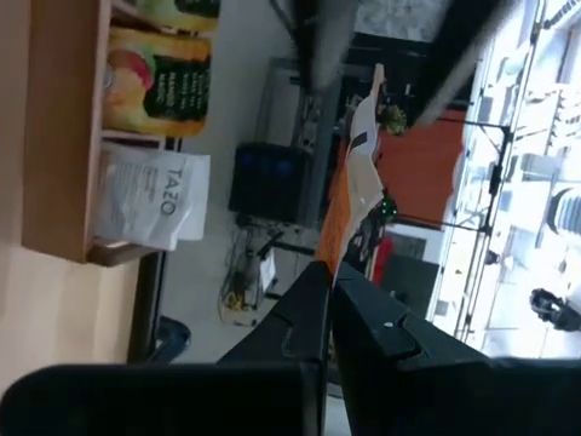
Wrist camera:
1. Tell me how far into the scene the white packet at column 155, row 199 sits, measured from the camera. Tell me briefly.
Estimated at 0.28 m.
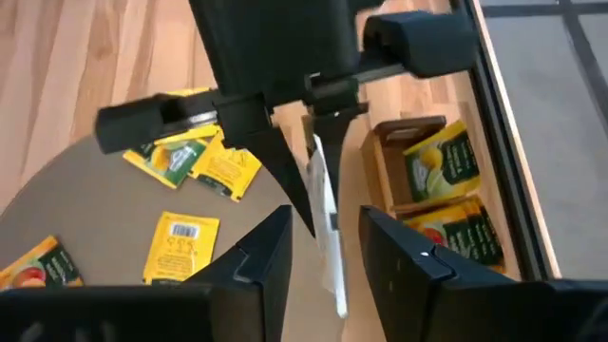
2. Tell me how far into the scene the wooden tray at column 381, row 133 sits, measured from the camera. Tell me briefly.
Estimated at 0.31 m.
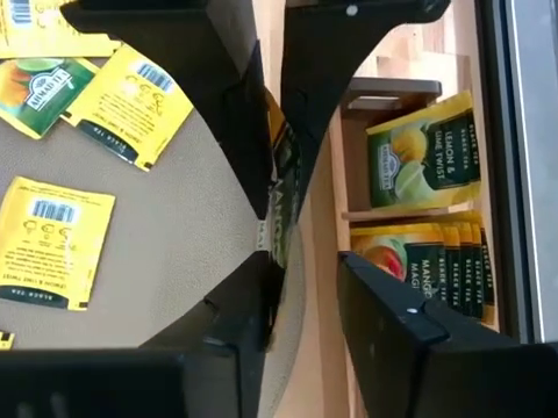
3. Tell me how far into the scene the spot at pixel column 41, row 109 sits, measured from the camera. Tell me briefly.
Estimated at 0.24 m.
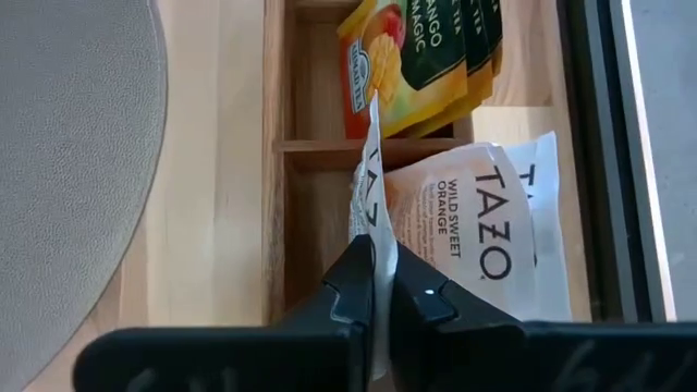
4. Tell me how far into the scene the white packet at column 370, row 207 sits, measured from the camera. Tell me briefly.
Estimated at 0.09 m.
